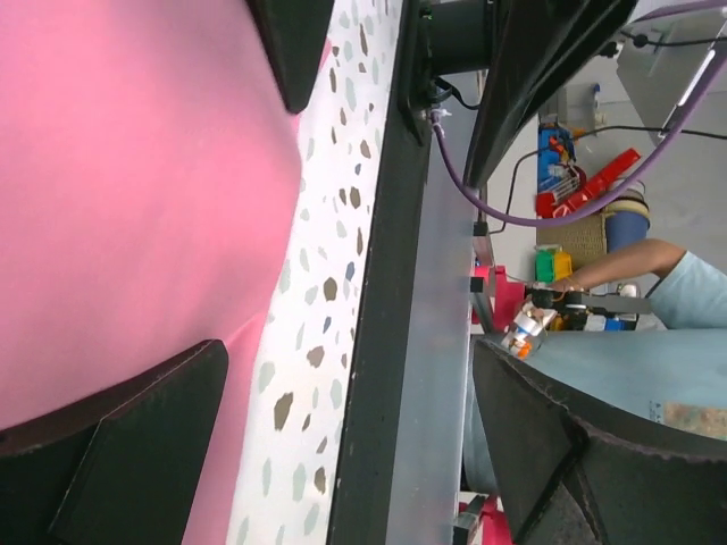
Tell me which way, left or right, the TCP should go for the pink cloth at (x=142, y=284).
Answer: left
